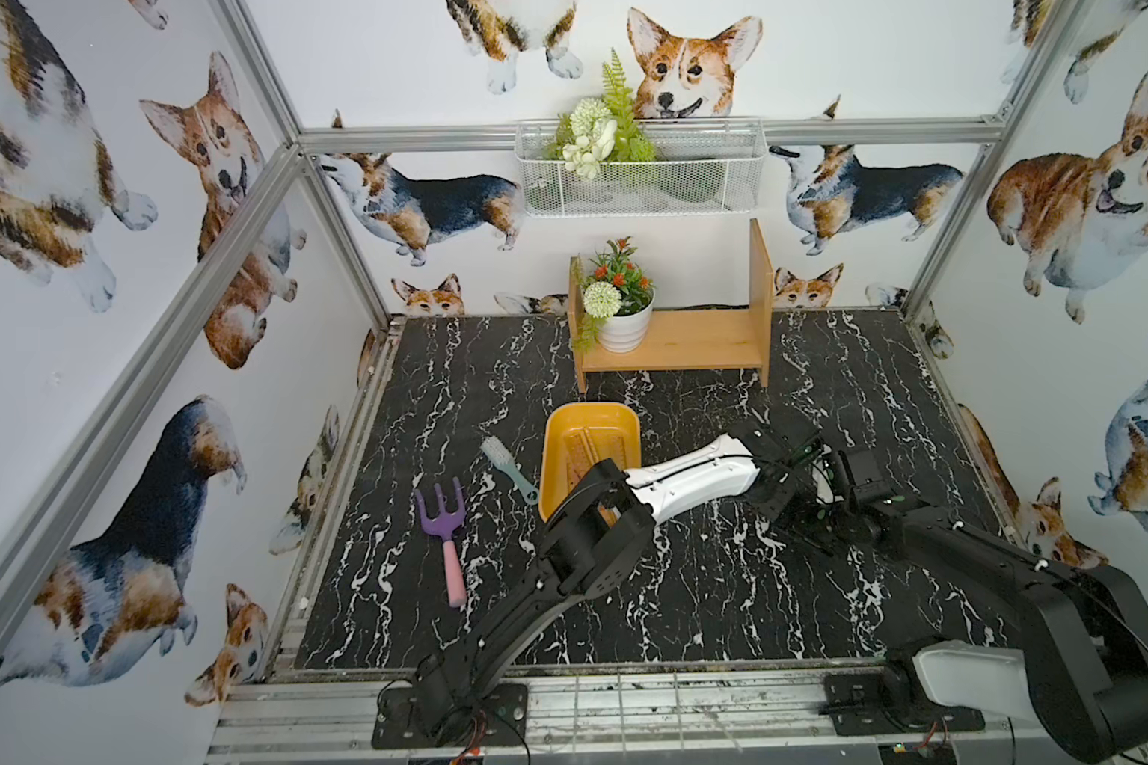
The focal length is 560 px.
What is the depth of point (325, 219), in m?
1.032
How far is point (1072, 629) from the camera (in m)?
0.434
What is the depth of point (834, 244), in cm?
114.8
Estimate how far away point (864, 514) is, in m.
0.679
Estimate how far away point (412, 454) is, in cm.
102.0
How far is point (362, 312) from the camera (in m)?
1.204
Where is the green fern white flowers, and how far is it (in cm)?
(594, 131), 80.7 cm
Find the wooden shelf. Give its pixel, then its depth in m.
(604, 339), 1.032 m
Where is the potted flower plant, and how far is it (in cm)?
(618, 293), 96.0 cm
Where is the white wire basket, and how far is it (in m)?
(699, 166), 0.862 m
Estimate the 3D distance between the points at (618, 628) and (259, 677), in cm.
54.1
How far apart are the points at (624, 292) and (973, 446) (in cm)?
74.0
